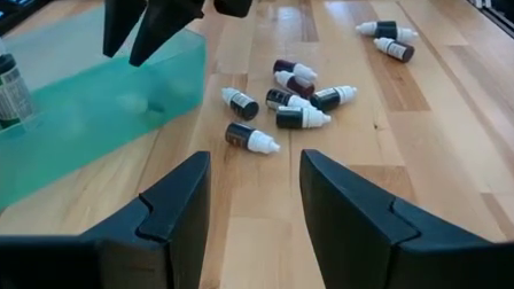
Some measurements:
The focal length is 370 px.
With col = int(2 * x / width), which index would the green tray at (104, 100) get, column 0 or column 1?
Column 0.

To blur out the green tray at (104, 100) for privacy, which half of the image can stay sharp, left or right?
Right.

